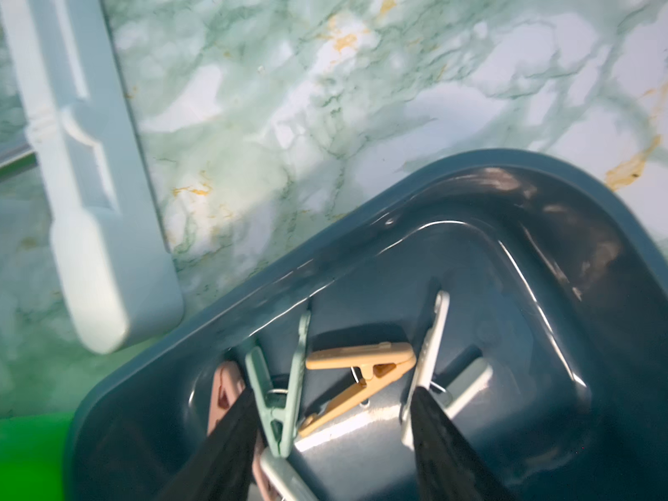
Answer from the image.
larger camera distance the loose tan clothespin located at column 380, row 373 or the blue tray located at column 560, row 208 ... The loose tan clothespin.
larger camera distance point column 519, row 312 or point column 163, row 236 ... Point column 163, row 236.
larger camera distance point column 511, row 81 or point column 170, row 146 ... Point column 170, row 146.
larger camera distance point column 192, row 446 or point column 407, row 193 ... Point column 192, row 446.
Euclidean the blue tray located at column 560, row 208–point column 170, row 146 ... 8.1 inches.
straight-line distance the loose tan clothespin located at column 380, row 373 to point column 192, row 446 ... 4.8 inches.
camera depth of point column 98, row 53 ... 6.1 inches.
